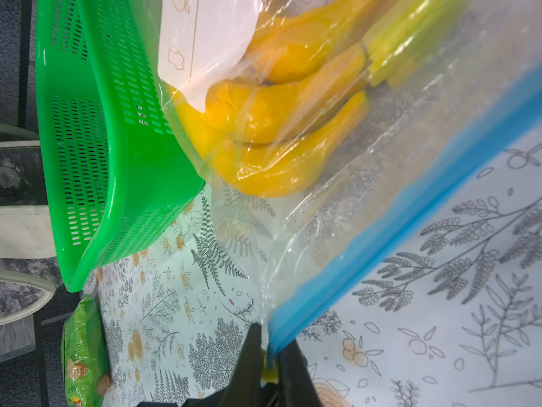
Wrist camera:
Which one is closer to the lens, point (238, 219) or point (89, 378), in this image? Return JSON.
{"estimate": "point (238, 219)"}
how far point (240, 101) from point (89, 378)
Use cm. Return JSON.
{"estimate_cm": 60.9}
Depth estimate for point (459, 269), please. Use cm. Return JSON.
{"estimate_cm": 11.5}
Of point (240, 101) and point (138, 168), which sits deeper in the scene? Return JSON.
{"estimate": "point (138, 168)"}
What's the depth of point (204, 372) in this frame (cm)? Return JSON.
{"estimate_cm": 25.9}
